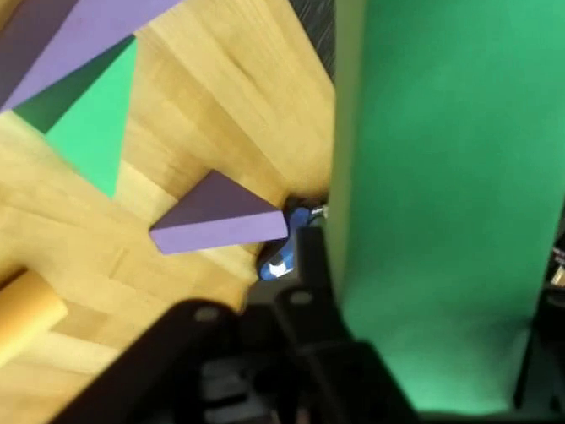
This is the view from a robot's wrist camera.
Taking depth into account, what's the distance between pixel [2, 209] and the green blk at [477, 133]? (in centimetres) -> 34.1 centimetres
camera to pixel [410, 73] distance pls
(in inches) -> 4.0 inches
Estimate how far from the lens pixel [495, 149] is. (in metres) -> 0.110 metres
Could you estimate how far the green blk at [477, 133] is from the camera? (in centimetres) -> 10.8 centimetres
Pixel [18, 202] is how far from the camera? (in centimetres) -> 38.7 centimetres
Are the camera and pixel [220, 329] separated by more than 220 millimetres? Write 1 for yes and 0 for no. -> 0
